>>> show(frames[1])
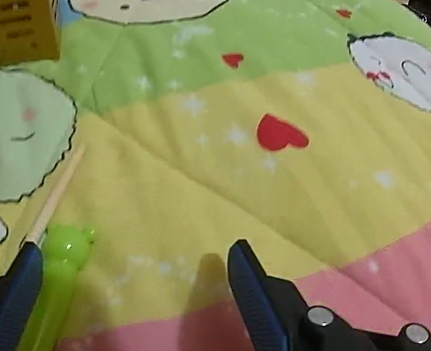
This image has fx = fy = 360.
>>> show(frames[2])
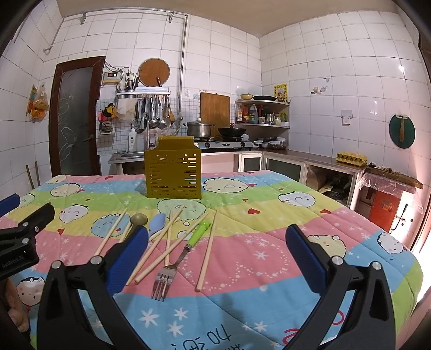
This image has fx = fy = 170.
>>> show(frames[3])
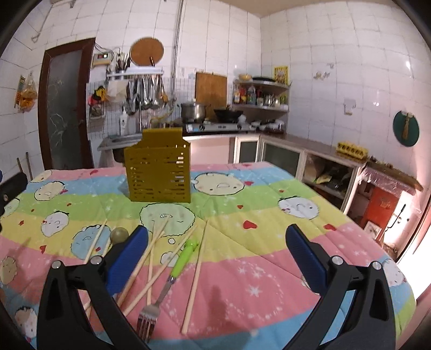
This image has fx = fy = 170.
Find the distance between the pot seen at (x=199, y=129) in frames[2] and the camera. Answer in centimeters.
156.0 cm

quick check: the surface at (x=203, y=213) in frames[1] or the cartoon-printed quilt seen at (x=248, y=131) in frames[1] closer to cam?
the surface at (x=203, y=213) in frames[1]

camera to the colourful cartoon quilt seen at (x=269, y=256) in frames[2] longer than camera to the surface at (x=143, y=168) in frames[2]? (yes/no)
no

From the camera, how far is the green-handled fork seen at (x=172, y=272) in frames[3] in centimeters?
19.7 cm

